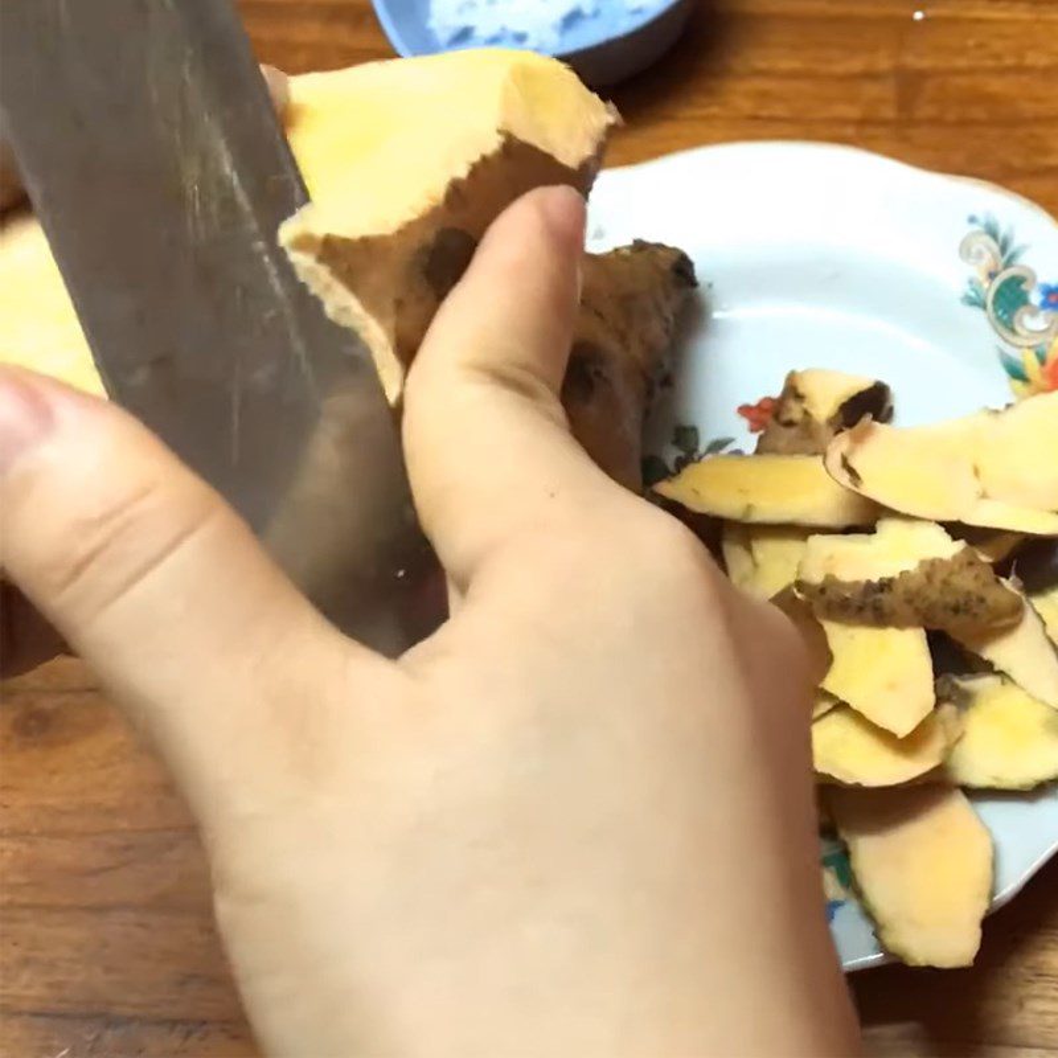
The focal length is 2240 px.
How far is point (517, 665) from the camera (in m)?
0.295
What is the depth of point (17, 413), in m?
0.299
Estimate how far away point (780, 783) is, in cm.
30.6
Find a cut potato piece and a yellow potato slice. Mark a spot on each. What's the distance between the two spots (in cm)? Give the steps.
Cut potato piece: pixel (425, 179), depth ≈ 34.8 cm
Yellow potato slice: pixel (769, 492), depth ≈ 41.7 cm
Offset in the image plane ≈ 7.7 cm
Depth offset = 41.7 − 34.8 = 6.9 cm
Distance = √(offset in the image plane² + depth offset²) = √(7.7² + 6.9²) = 10.3 cm
